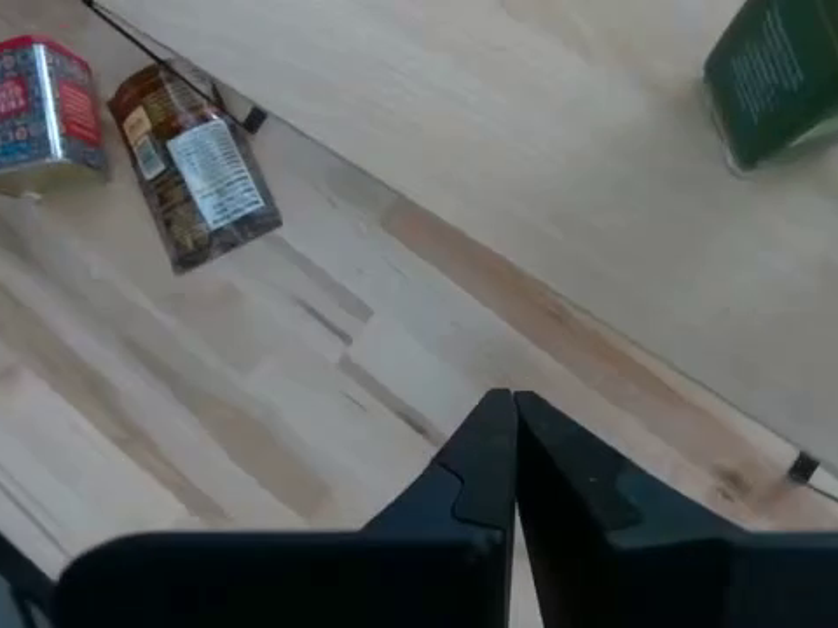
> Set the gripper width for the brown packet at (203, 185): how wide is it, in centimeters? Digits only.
7.7
